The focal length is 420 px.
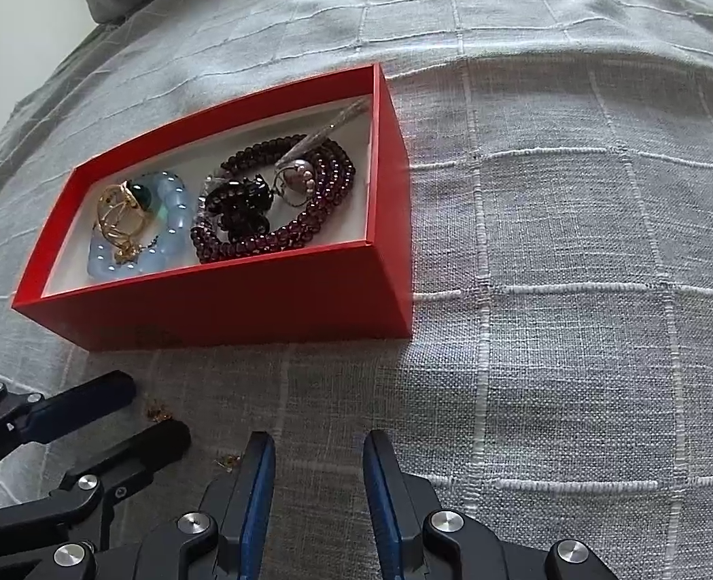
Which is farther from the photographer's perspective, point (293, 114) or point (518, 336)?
point (293, 114)

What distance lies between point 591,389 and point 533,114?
13.5 centimetres

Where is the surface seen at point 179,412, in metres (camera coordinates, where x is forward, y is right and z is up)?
(0.160, -0.074, -0.050)

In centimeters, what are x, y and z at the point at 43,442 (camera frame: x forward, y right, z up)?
(13.5, -13.4, -6.2)

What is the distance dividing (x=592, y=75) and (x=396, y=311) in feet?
0.590

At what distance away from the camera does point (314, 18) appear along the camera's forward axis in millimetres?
309

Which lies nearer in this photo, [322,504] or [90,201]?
[322,504]

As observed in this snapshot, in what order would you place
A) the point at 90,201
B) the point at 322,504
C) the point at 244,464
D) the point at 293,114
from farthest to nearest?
the point at 90,201, the point at 293,114, the point at 322,504, the point at 244,464

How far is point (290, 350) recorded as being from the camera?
15.7 centimetres

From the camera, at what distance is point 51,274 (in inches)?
6.80

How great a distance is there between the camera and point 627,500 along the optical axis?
0.099 metres

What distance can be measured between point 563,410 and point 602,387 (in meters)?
0.016

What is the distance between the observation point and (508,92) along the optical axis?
0.642ft

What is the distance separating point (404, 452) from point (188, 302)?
0.088 metres

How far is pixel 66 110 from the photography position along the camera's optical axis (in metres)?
0.429

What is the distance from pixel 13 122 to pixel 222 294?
2.761 feet

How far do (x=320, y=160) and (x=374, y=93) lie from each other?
31mm

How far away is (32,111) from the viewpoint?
54.6 cm

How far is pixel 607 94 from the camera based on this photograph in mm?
178

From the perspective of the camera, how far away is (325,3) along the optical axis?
318mm

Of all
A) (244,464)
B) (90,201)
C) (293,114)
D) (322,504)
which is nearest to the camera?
(244,464)

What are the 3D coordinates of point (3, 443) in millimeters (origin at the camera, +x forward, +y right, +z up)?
(121, -148, -60)

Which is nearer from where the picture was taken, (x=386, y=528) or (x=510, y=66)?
(x=386, y=528)
